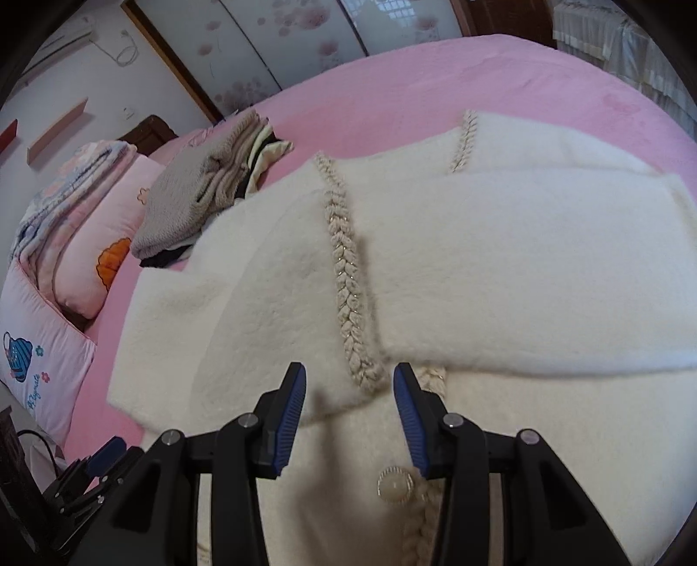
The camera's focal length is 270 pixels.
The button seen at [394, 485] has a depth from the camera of 0.107 m.
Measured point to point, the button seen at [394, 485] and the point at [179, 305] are 0.254 m apart.
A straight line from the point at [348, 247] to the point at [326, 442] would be 0.116 m long.
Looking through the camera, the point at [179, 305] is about 0.238 m away.
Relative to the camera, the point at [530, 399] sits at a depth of 0.102 m.
